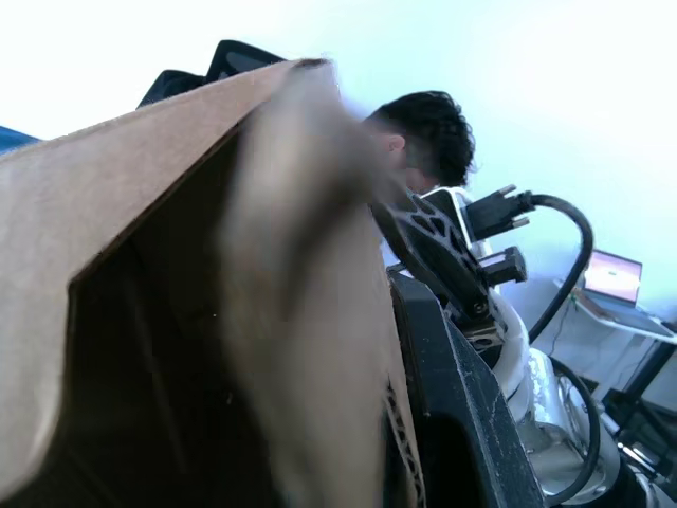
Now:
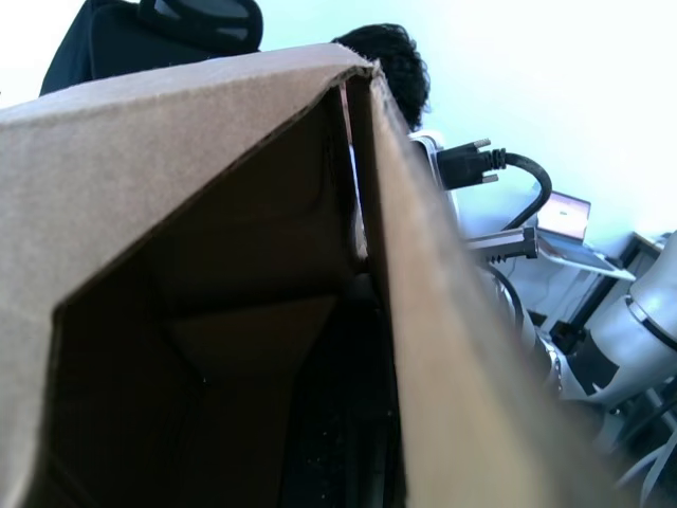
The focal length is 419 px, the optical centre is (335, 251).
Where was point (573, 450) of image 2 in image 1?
on the gripper
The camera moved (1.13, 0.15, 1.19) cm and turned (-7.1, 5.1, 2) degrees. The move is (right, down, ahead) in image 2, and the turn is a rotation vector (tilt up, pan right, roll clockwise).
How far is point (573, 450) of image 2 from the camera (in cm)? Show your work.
In image 1: it moves with the camera, so can't triangulate
Depth by eye ≈ 4.6 cm
